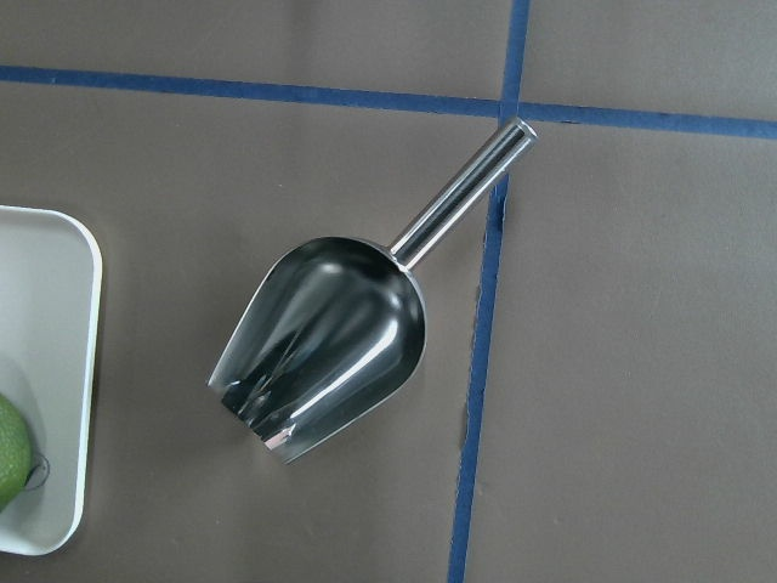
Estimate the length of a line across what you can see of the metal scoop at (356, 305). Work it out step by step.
Real size: about 23.3 cm
Edges: (243, 419), (532, 130)
Size in pixels = sqrt((532 - 243)^2 + (419 - 130)^2) = 409 px
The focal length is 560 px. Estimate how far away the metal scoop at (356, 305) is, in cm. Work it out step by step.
Depth = focal length * real size / size in pixels = 560 * 23.3 / 409 = 31.9 cm
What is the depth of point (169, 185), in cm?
35.5
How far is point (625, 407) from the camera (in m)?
0.336
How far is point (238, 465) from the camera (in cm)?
36.1
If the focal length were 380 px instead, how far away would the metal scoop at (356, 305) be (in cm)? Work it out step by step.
Depth = focal length * real size / size in pixels = 380 * 23.3 / 409 = 21.6 cm
